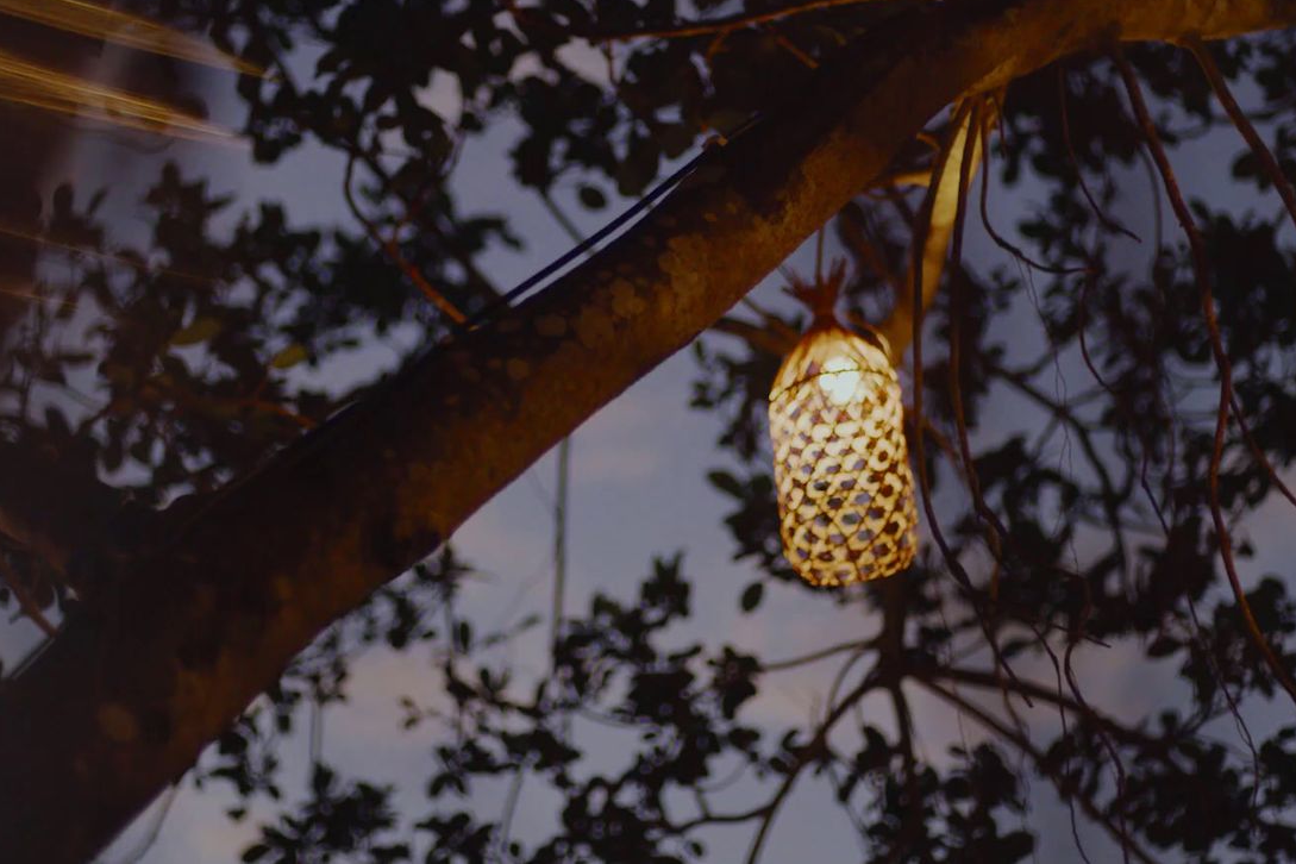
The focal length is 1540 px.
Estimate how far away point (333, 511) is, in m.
1.38
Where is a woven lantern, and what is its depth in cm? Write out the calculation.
Position in the image: (840, 458)
Edge pixels: (826, 308), (855, 582)
Apparent size = sqrt((855 - 826)^2 + (582 - 308)^2) = 276 px
True size ≈ 36.0 cm
Depth = focal length * true size / apparent size = 1540 * 36.0 / 276 = 200.9 cm
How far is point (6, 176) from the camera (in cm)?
157.6
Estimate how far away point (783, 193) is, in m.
1.65
